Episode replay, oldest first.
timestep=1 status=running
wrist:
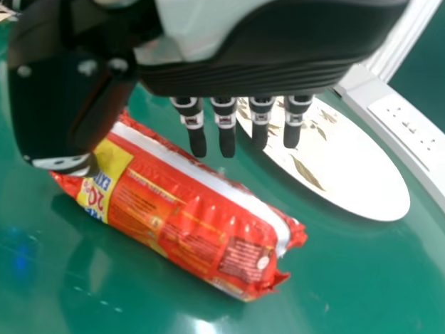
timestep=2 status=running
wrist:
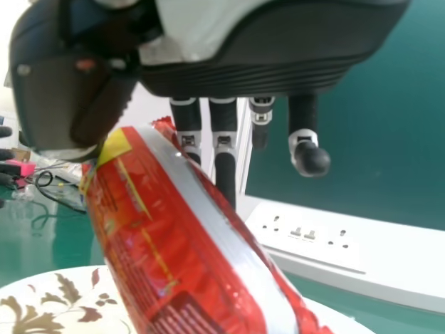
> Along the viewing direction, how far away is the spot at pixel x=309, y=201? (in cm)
44.4
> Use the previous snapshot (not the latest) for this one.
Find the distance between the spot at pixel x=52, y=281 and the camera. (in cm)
11.4
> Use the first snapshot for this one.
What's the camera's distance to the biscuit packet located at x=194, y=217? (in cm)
13.0
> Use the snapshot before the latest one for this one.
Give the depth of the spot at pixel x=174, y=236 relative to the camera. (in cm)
12.7
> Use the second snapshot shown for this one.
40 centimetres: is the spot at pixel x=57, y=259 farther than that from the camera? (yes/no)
No.
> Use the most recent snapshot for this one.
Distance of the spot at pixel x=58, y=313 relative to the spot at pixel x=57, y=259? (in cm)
13.6
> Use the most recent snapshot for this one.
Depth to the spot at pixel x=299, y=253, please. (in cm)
36.2
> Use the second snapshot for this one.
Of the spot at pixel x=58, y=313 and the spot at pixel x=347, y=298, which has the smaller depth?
spot at pixel x=58, y=313
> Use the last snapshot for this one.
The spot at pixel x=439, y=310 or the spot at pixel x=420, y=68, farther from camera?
spot at pixel x=420, y=68
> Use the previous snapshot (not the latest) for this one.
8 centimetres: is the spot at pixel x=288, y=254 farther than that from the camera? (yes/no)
Yes.
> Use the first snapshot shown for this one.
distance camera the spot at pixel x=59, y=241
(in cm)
13.2
